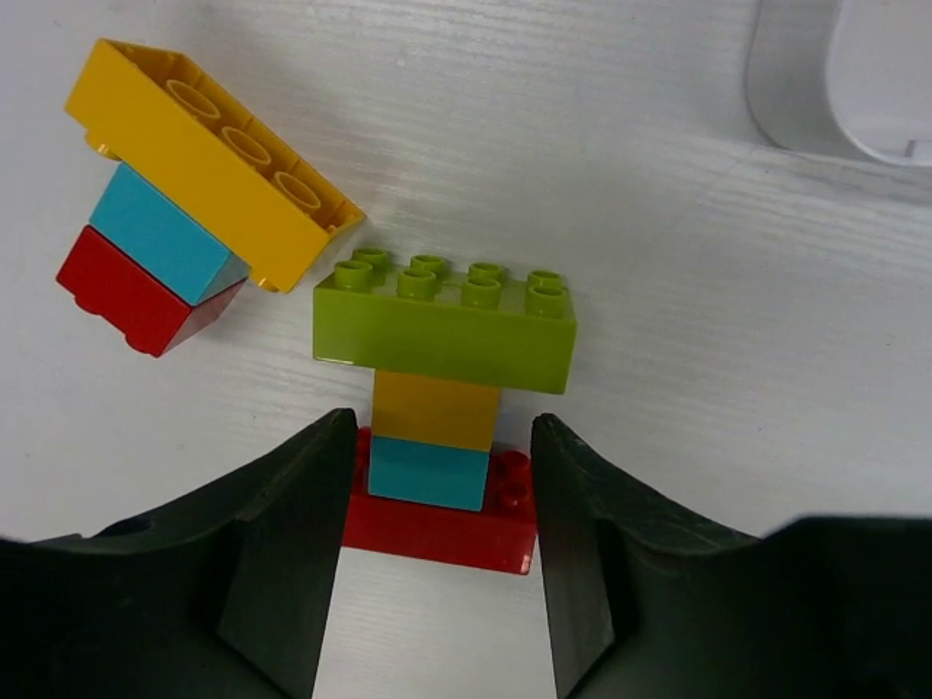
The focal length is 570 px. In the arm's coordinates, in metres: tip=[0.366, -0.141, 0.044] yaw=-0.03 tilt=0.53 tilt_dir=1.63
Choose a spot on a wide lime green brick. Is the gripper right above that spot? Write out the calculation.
Wide lime green brick: pixel (476, 326)
Going straight down, the gripper lands at: (439, 423)
Gap right in the image: about 0.010 m
Gap up in the image: about 0.029 m
Image right, in the arm's axes = (cos(yaw), sin(yaw)) = (cos(-0.03), sin(-0.03)) = (1.000, -0.030)
Image up, in the arm's axes = (-sin(yaw), cos(yaw)) = (0.030, 1.000)
Move = gap right * image right + gap up * image up = 0.010 * (1.000, -0.030) + 0.029 * (0.030, 1.000) = (0.011, 0.029) m
Goal = tip + move = (0.366, -0.141) + (0.011, 0.029) = (0.377, -0.112) m
Length of the move = sqrt(0.011^2 + 0.029^2) = 0.031 m
Lined up (within 0.02 m)? 0.031 >= 0.02, so no
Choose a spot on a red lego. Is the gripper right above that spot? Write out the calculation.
Red lego: pixel (492, 539)
Going straight down, the gripper lands at: (439, 423)
Gap right in the image: about 0.015 m
Gap up in the image: about -0.032 m
Image right, in the arm's axes = (cos(yaw), sin(yaw)) = (cos(-0.03), sin(-0.03)) = (1.000, -0.030)
Image up, in the arm's axes = (-sin(yaw), cos(yaw)) = (0.030, 1.000)
Move = gap right * image right + gap up * image up = 0.015 * (1.000, -0.030) + (-0.032) * (0.030, 1.000) = (0.014, -0.032) m
Goal = tip + move = (0.366, -0.141) + (0.014, -0.032) = (0.380, -0.173) m
Length of the move = sqrt(0.014^2 + (-0.032)^2) = 0.035 m
Lined up (within 0.02 m)? 0.035 >= 0.02, so no
